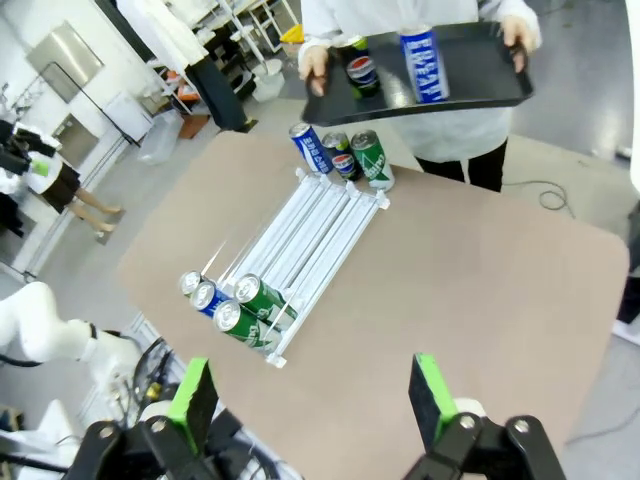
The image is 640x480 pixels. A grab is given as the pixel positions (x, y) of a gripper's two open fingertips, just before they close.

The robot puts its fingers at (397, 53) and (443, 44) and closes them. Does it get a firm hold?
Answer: Yes

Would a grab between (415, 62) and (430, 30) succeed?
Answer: Yes

